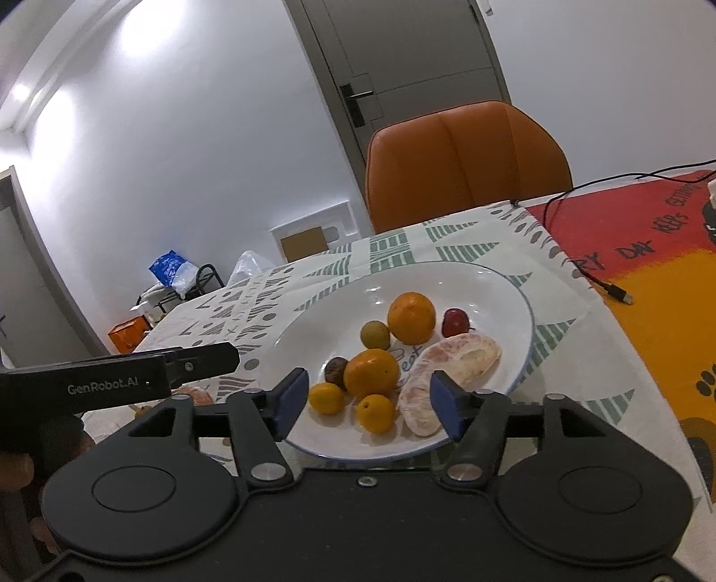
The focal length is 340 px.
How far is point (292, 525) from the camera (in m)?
0.043
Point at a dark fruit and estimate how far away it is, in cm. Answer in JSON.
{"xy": [334, 370], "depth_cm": 24.8}
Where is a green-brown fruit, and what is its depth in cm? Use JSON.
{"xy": [375, 335], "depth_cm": 27.1}
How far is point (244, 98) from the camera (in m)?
1.433
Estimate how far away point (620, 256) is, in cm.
27.7
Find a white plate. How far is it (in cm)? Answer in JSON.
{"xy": [501, 287], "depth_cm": 24.2}
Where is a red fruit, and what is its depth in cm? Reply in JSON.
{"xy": [455, 323], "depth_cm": 24.8}
